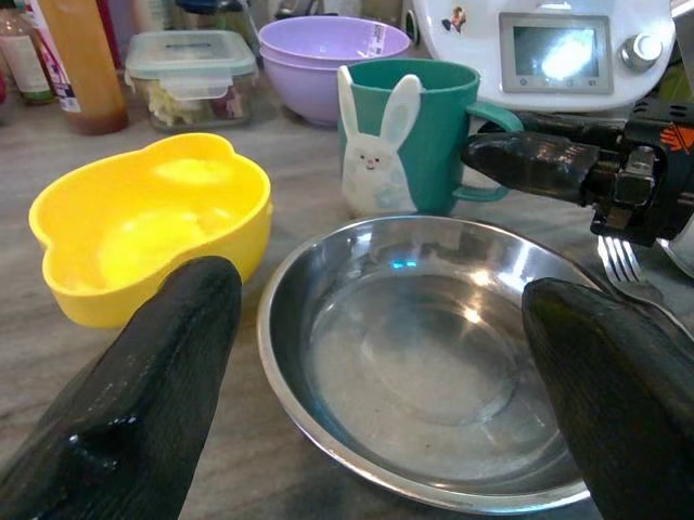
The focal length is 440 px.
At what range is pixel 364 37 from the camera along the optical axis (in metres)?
0.464

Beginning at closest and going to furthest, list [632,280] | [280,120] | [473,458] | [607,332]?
[607,332]
[473,458]
[632,280]
[280,120]

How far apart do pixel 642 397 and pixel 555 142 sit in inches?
6.46

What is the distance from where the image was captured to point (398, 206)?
0.254m

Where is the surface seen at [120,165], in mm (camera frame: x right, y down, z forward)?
(-127, -50, 240)

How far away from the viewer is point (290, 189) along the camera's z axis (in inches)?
13.09

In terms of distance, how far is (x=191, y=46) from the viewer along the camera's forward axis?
42.6 centimetres

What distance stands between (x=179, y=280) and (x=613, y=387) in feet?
0.251

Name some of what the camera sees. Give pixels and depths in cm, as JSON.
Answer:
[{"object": "steel bowl", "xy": [423, 358], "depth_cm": 20.3}]

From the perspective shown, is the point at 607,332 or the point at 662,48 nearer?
the point at 607,332

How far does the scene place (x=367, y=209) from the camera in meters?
0.266

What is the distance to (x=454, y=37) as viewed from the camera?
1.463 feet

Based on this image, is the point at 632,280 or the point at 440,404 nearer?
the point at 440,404

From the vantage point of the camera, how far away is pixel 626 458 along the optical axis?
0.217ft

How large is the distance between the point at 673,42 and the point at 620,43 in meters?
0.062

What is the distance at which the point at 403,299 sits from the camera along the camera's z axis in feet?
0.747

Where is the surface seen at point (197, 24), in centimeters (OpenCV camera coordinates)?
(-19.3, -29.2, 54.7)

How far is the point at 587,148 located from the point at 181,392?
7.59 inches
